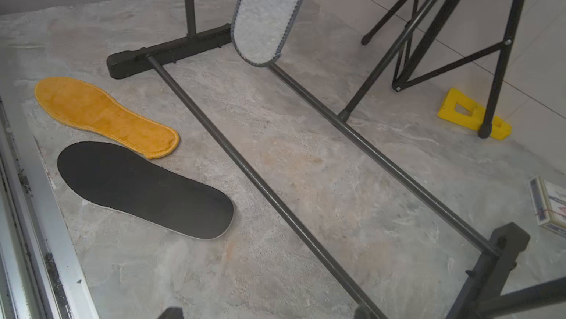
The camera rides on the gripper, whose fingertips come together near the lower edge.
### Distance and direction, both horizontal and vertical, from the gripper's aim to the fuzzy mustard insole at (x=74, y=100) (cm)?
left: 29 cm, then up: 2 cm

